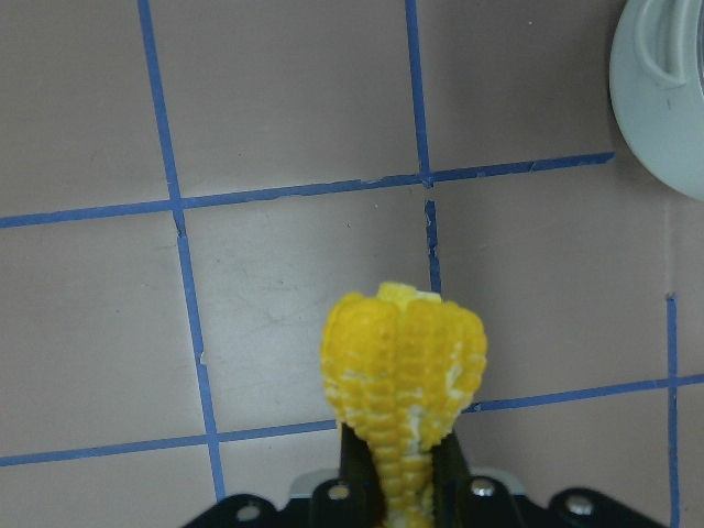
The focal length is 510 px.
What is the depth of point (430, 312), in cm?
14.4
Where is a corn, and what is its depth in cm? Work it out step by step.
Position in the image: (402, 351)
Endpoints: (324, 380), (452, 424)
Size in pixels = √((452 − 324)² + (424 − 380)²) = 135 px
Real size ≈ 3.9 cm
Distance from the camera = focal length × real size / size in pixels = 510 × 3.9 / 135 = 14.7 cm
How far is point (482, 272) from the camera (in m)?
0.51
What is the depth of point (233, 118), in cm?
47.2
